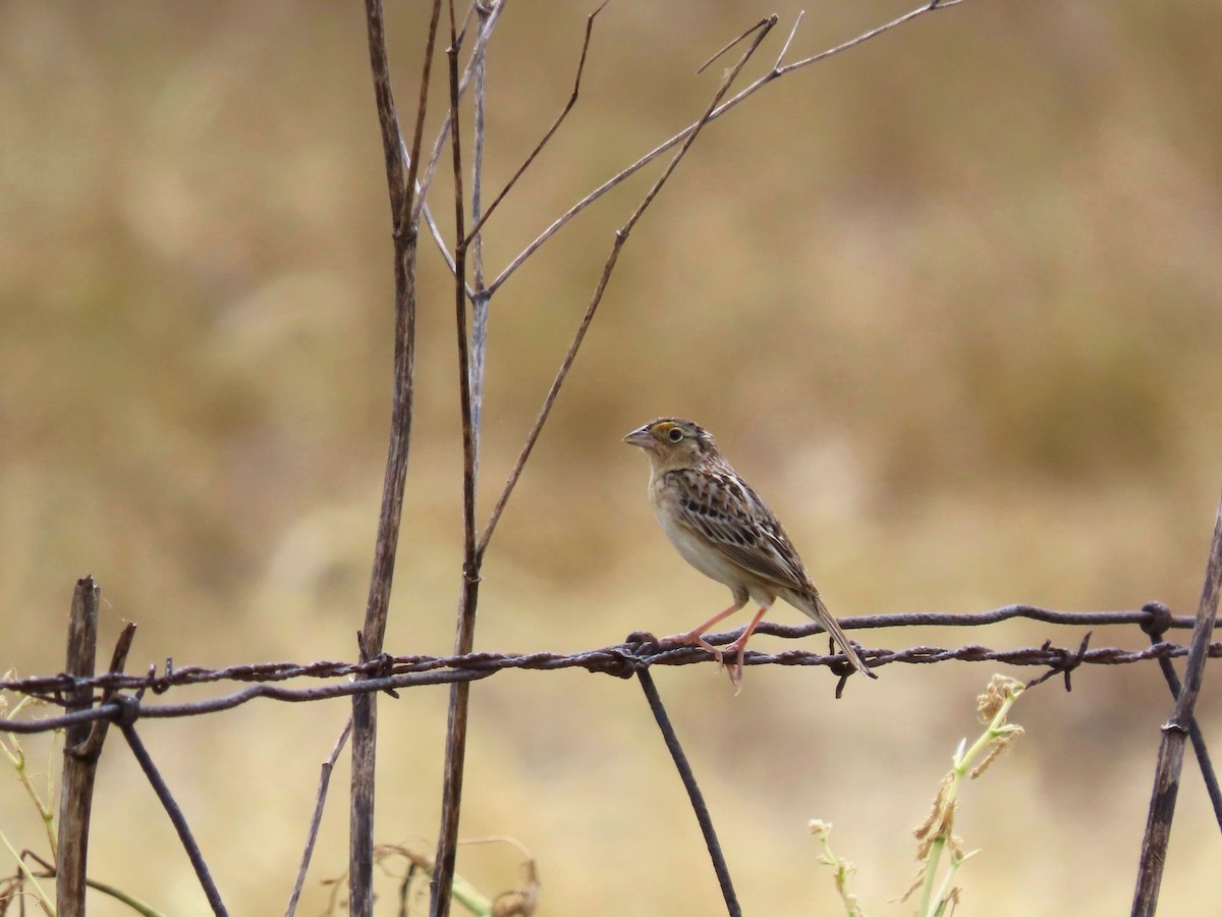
the spot at <74, 764> depth (from camera) (mm) = 464
depth of the grasshopper sparrow located at <726, 534> (mm) = 701
the spot at <759, 532> depth from viewpoint (mm) = 703
the spot at <704, 482> depth (from camera) (mm) = 725
the spot at <680, 496> depth value (mm) = 723
